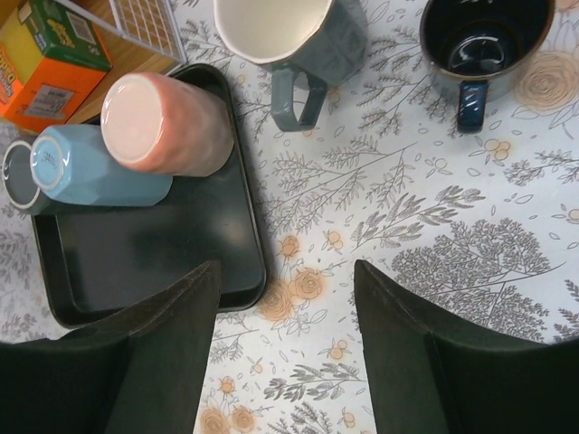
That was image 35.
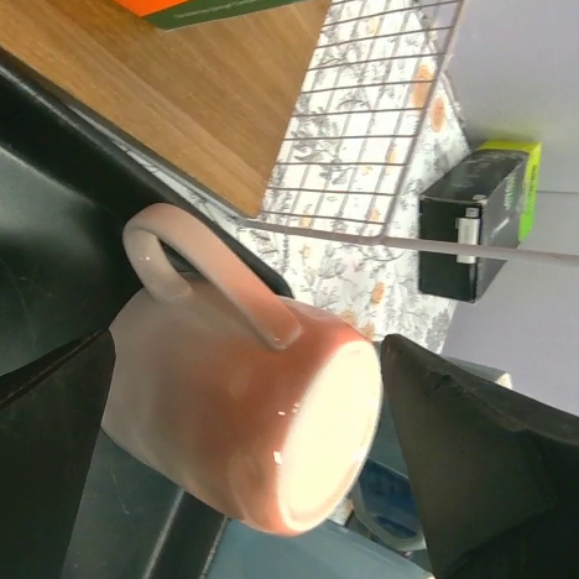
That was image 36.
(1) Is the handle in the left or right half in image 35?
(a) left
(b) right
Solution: b
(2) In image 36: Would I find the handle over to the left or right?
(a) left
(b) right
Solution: a
